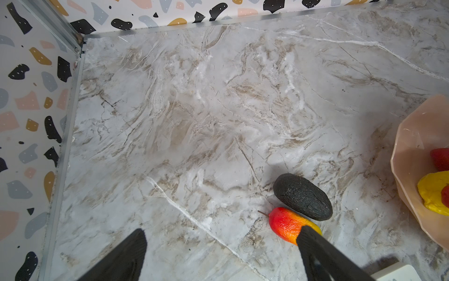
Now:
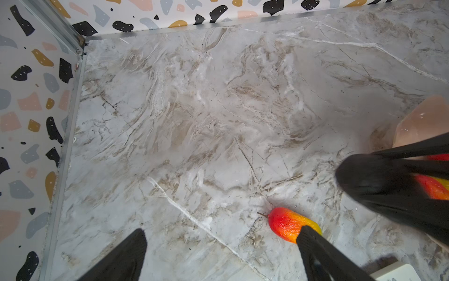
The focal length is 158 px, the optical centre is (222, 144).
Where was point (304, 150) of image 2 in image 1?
[304, 150]
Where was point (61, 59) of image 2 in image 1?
[59, 57]
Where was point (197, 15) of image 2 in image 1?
[197, 13]
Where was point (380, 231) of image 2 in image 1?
[381, 232]
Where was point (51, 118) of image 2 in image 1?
[49, 117]
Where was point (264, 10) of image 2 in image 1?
[264, 8]
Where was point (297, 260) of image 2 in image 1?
[297, 261]
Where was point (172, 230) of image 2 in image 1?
[172, 231]
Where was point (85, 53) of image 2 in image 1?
[84, 51]
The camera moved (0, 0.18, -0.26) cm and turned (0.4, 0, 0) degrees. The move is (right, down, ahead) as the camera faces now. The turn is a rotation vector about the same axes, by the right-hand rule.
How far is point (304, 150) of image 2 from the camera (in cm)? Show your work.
Match in image 1: (304, 150)
Lens distortion: small
With the camera's turn undone = (304, 150) rotated by (-0.4, 0, 0) degrees = (304, 151)
Parallax in y = 151 - 150 = 1 px, too small to triangulate
Depth ~ 30.3 cm
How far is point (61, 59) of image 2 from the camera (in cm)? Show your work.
Match in image 1: (59, 57)
Lens distortion: small, but non-square pixels can throw off triangulation
Depth ~ 39.2 cm
